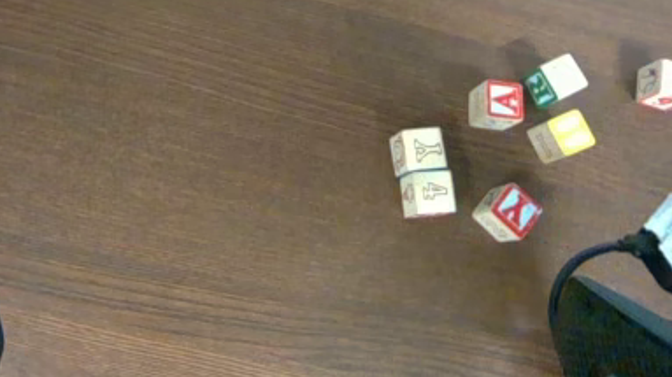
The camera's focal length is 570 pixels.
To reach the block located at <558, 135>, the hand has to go right.
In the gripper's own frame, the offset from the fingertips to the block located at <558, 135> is 0.211 m right, 0.135 m down and 0.311 m forward.
